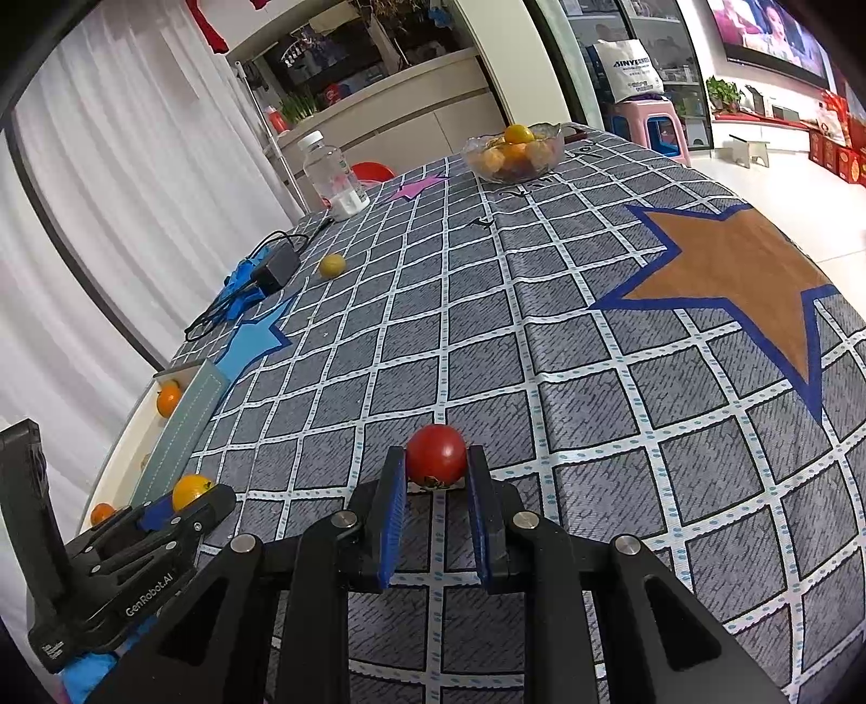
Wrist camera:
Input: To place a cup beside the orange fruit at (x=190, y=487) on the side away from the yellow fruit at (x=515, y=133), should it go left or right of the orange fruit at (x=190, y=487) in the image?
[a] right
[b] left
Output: [b] left
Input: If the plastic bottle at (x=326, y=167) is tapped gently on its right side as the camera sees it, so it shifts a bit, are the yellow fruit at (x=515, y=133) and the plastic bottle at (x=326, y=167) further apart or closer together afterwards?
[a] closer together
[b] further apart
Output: [b] further apart
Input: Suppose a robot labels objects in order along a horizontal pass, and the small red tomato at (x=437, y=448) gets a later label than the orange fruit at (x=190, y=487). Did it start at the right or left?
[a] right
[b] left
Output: [b] left
